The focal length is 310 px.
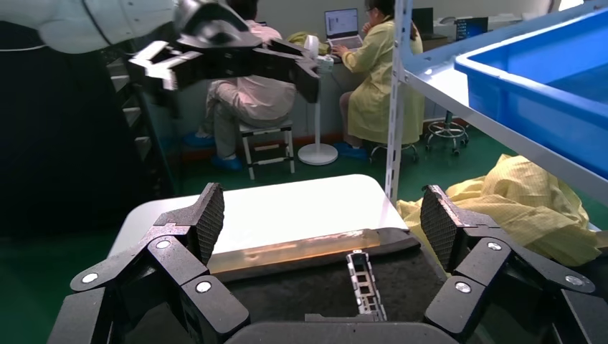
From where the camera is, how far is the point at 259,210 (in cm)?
68.4

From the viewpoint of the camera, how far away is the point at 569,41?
0.40 m

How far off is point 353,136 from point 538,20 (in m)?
1.87

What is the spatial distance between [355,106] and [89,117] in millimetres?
1552

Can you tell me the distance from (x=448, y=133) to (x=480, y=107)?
2458mm

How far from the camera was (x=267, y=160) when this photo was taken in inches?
91.70

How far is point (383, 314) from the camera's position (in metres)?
0.41

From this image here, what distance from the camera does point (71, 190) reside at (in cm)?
176.3

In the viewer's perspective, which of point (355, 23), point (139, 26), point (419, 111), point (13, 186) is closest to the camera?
point (139, 26)

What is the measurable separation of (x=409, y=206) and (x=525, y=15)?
10.166 feet

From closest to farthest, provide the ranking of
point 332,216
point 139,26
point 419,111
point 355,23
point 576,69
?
point 576,69, point 139,26, point 332,216, point 419,111, point 355,23

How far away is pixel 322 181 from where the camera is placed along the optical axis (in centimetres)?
77.4

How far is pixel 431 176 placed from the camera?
2272 millimetres

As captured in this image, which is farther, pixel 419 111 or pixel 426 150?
pixel 426 150

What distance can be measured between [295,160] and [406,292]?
211.7cm

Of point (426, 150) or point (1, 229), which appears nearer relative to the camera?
point (1, 229)

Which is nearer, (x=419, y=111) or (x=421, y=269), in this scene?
(x=421, y=269)

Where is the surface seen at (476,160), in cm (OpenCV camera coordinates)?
(133.8, -11.9, 244.4)

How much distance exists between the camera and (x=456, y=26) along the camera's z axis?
266.1cm

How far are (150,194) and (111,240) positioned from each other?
0.38 metres

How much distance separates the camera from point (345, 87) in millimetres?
2526

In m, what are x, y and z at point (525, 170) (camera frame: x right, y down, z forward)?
(0.450, -0.011, 0.635)

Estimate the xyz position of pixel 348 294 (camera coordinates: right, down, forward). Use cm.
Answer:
(6.4, 17.7, 46.5)
